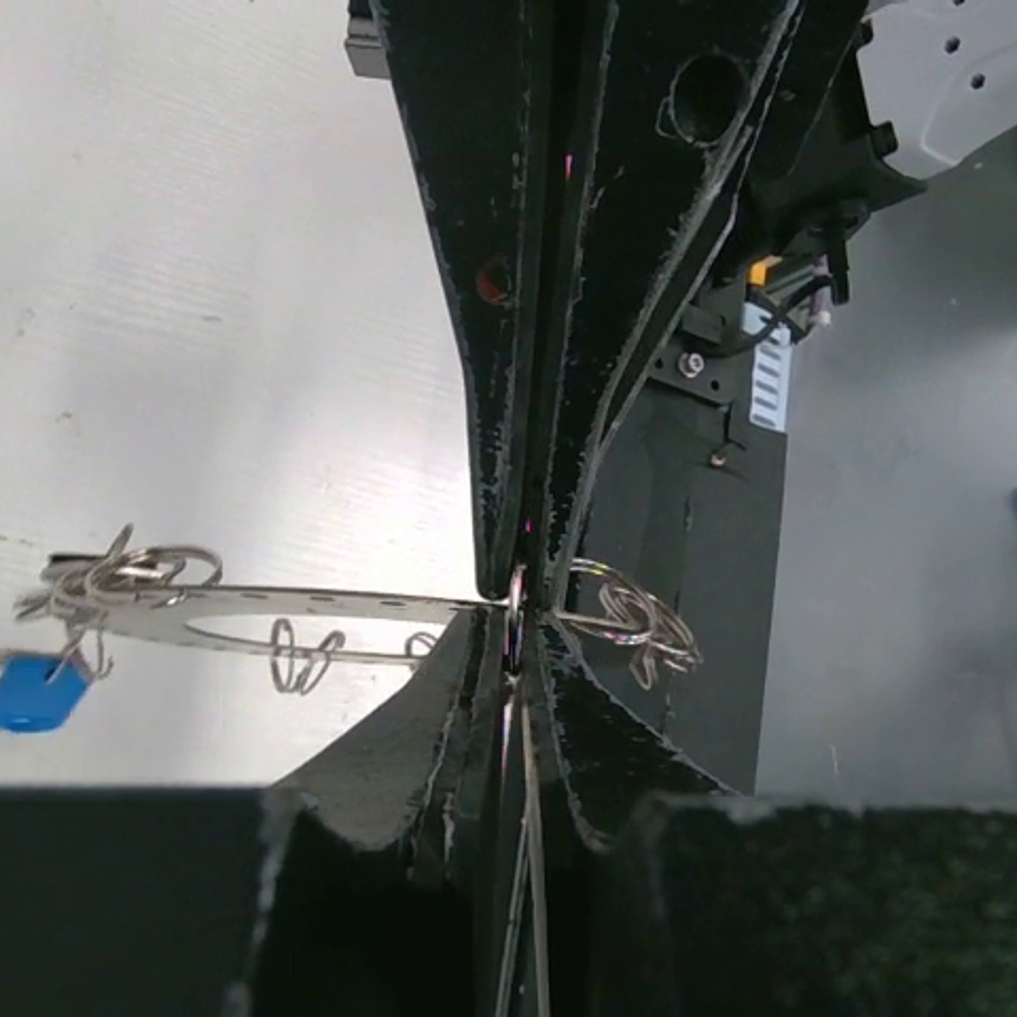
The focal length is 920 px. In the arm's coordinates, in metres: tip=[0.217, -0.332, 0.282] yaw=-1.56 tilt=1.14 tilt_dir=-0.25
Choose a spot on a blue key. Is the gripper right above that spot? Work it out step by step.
Blue key: at (39, 689)
Going straight down, the gripper lands at: (209, 668)
Error right in the picture ≈ -0.061 m
Error up in the picture ≈ -0.009 m
Picture right, in the arm's axes = (cos(yaw), sin(yaw)) = (cos(-1.56), sin(-1.56)) = (0.011, -1.000)
Picture up, in the arm's axes = (-sin(yaw), cos(yaw)) = (1.000, 0.011)
Move = error right * picture right + error up * picture up = -0.061 * (0.011, -1.000) + (-0.009) * (1.000, 0.011) = (-0.010, 0.061) m
New position = tip + move = (0.217, -0.332) + (-0.010, 0.061) = (0.207, -0.271) m
Length of the move = sqrt((-0.010)^2 + 0.061^2) = 0.062 m
Lined up (within 0.02 m)? 0.062 >= 0.02, so no
